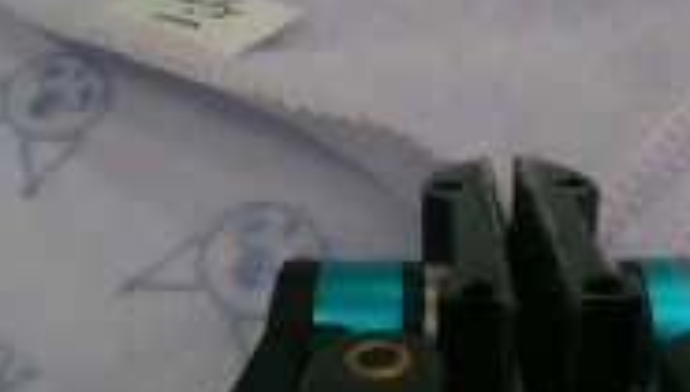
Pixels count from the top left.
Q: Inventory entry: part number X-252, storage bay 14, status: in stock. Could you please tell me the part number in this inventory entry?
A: X-252
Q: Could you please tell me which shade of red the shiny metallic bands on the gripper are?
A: They are teal, not red.
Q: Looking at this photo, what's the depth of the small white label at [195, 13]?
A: 14.3 centimetres.
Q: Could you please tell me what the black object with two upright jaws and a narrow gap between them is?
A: A robotic gripper
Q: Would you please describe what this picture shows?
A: A black gripper with shiny teal parts is held over pale fabric that has stitched edges, blue line-drawn cartoon figures and a white tag with dark print.
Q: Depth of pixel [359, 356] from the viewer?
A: Roughly 6.9 centimetres from the viewpoint.
